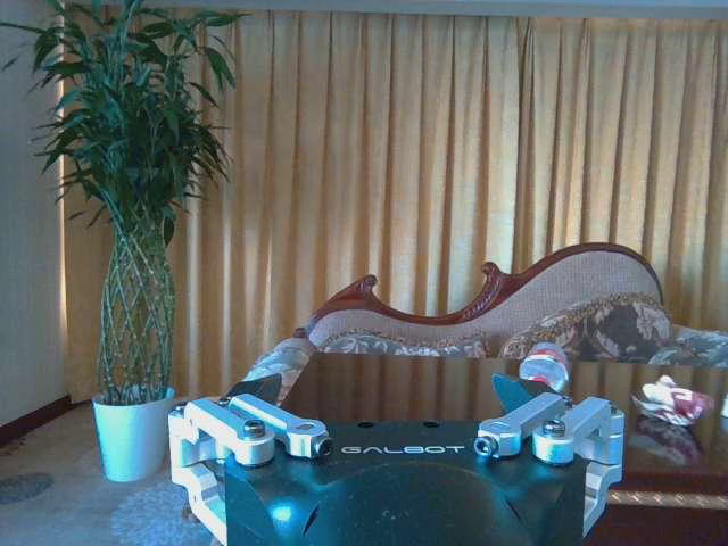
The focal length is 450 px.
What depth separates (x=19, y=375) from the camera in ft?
7.573

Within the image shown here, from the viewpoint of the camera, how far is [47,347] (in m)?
2.495

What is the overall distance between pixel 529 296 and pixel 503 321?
0.554 ft

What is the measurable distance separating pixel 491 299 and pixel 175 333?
1.797 meters

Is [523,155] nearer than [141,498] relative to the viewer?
No

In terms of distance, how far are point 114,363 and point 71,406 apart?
1.068m

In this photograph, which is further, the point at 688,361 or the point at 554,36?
the point at 554,36

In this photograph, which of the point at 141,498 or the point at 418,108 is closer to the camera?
the point at 141,498

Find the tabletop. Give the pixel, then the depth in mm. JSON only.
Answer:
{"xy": [433, 386], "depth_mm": 741}

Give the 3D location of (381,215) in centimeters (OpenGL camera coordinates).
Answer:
(8.6, 35.8, -259.8)

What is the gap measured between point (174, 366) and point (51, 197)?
1172 millimetres

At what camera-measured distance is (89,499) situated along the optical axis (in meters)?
1.762

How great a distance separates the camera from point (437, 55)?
2.538 metres

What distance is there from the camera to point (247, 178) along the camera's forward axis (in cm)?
259.9

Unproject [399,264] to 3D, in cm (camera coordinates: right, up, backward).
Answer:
(19.2, 7.5, -261.2)

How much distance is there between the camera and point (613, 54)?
2558mm

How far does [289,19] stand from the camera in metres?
2.537

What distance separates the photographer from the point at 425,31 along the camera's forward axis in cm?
253.0
